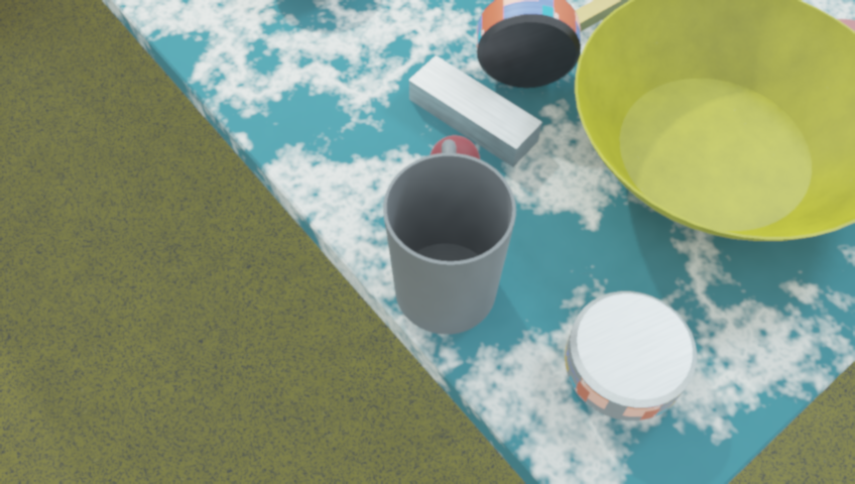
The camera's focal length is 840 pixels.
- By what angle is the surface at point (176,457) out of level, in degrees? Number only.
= 0
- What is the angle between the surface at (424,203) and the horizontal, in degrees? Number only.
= 88
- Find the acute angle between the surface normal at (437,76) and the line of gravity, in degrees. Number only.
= 0
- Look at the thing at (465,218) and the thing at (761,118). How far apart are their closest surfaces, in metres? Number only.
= 0.09
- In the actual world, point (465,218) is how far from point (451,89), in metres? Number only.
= 0.14
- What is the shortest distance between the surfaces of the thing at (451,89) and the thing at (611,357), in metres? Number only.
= 0.14
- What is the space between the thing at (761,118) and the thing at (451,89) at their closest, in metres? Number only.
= 0.04
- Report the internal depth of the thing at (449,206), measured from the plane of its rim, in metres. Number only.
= 0.11
